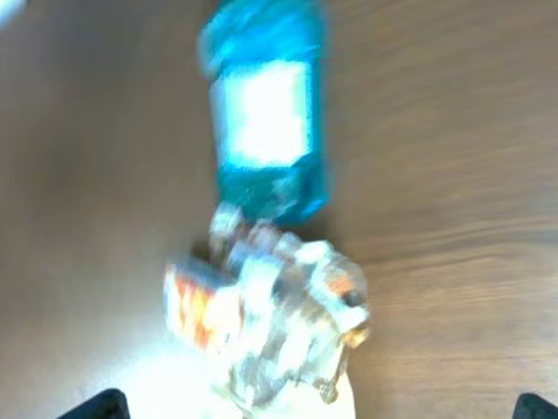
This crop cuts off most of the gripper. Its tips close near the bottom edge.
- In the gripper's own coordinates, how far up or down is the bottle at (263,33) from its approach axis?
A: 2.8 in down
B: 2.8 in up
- B
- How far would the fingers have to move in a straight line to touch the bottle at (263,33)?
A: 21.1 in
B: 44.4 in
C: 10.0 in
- C
